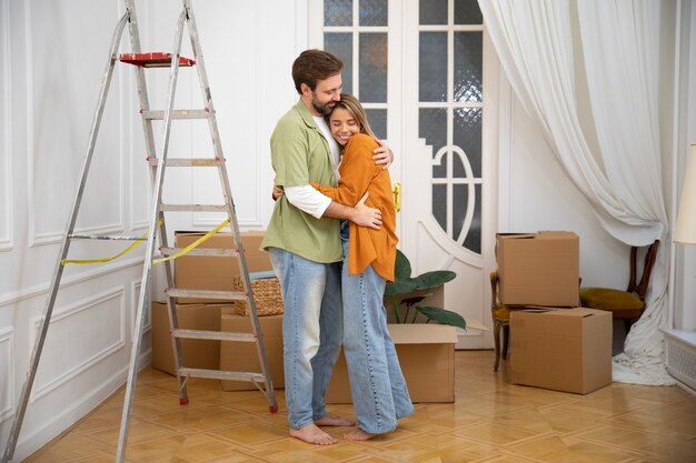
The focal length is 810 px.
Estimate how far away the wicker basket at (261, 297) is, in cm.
414.1
